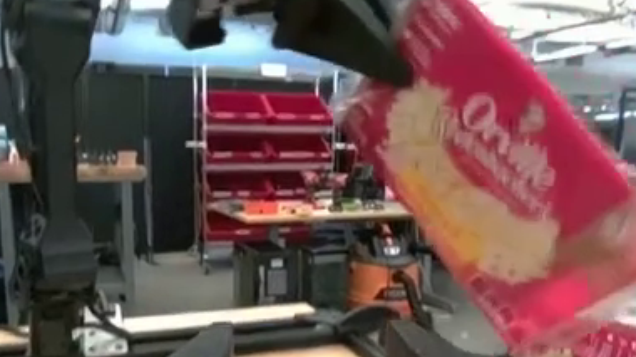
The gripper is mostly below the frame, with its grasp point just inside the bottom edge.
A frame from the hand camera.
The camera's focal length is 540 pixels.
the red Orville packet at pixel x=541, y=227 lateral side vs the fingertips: right
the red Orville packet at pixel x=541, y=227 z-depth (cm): 24.2
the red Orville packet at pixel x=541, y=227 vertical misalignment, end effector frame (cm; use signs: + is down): 2.0
